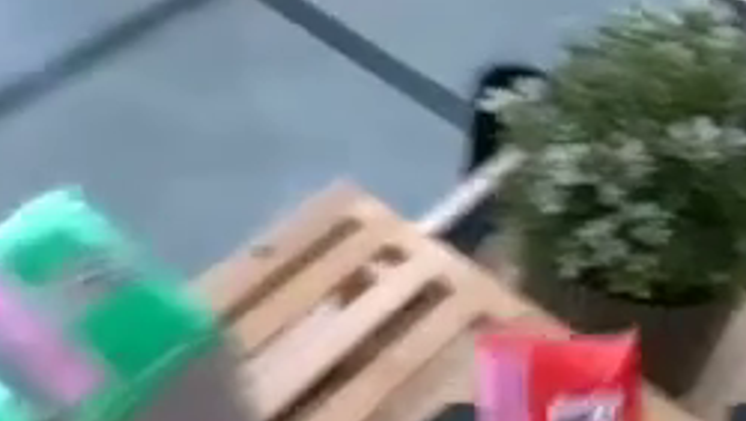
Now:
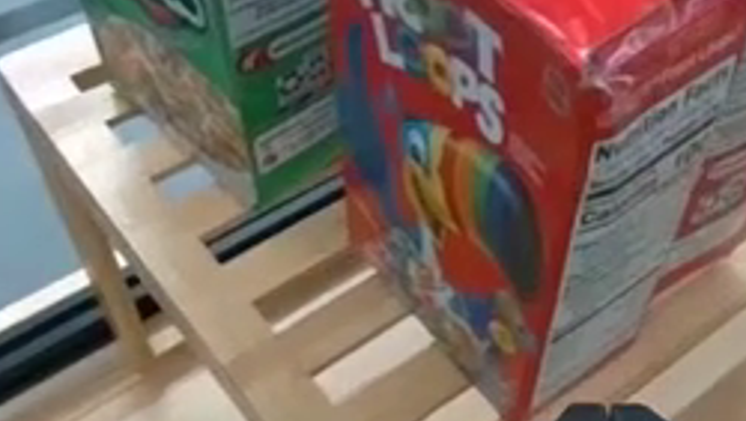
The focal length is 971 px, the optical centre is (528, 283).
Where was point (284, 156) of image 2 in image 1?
out of view
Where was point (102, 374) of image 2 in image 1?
out of view
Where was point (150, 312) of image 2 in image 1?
out of view
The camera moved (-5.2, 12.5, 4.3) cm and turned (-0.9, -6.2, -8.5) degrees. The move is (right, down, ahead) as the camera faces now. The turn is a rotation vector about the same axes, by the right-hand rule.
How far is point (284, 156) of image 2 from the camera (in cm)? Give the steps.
Match in image 1: out of view, so can't triangulate
Depth: about 25.8 cm
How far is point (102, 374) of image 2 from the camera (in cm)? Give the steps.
Match in image 1: out of view, so can't triangulate
Depth: about 41.9 cm
